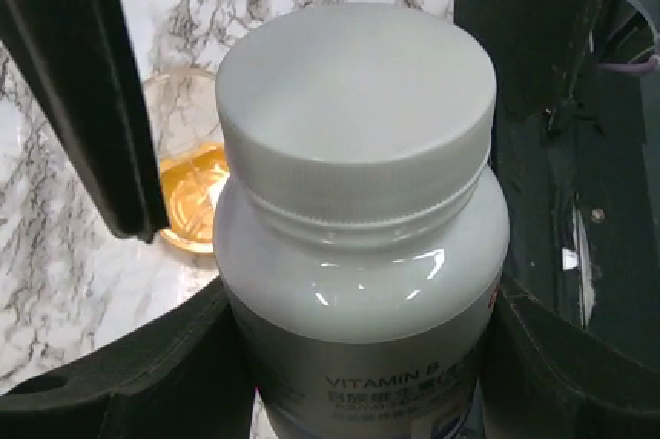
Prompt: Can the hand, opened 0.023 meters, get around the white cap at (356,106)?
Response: no

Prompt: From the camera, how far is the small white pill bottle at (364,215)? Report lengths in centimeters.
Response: 7.7

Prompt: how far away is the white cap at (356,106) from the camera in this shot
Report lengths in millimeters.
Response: 77

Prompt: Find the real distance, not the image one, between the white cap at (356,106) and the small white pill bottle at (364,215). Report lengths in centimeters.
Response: 1.4

